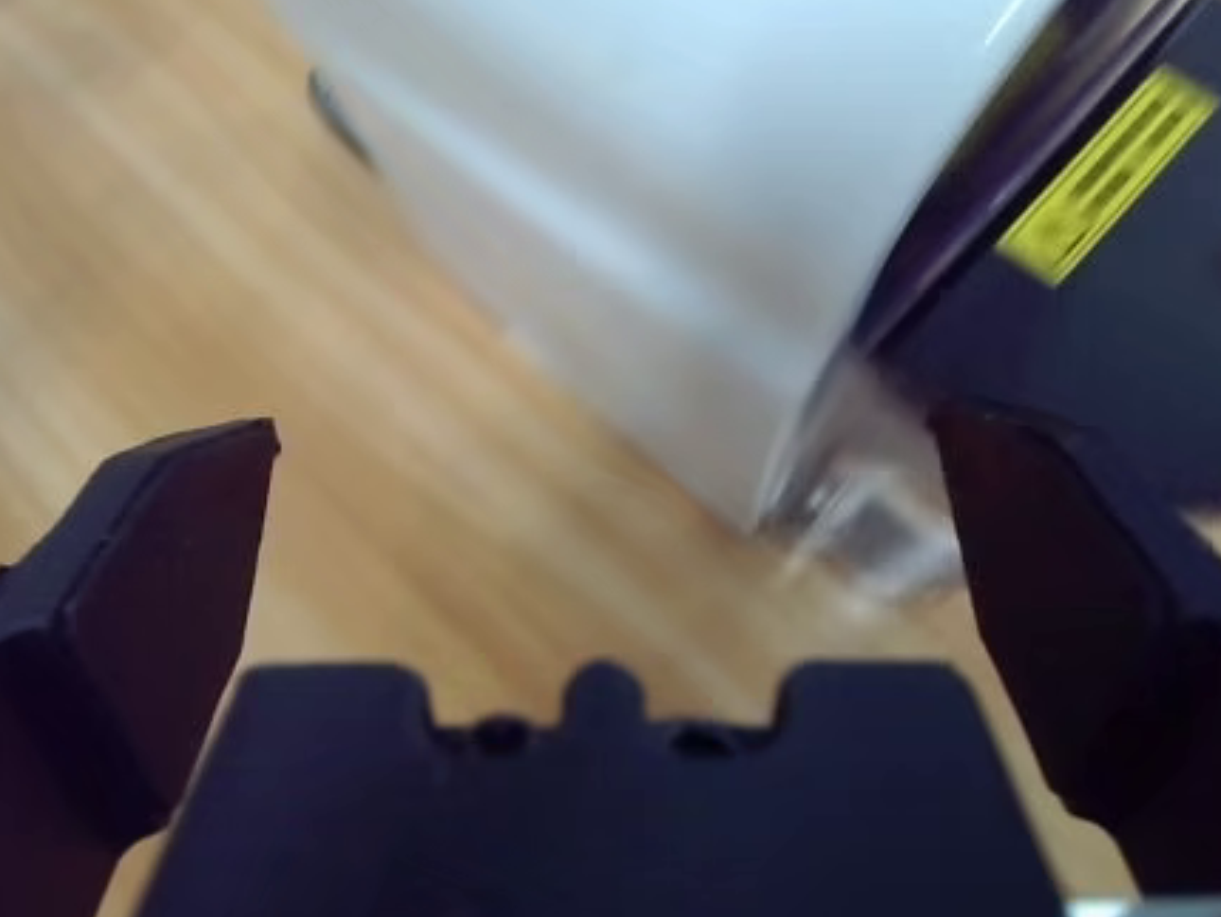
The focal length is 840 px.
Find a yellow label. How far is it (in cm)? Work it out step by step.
Location: (1114, 171)
Edge pixels: (1079, 149), (1136, 200)
Apparent span = sqrt((1136 - 1079)^2 + (200 - 149)^2) = 76 px
True span ≈ 1.3 cm
Depth = focal length * true span / apparent span = 840 * 1.3 / 76 = 14.4 cm
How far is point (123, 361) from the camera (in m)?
0.347
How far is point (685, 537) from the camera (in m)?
0.306
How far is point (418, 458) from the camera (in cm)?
32.4
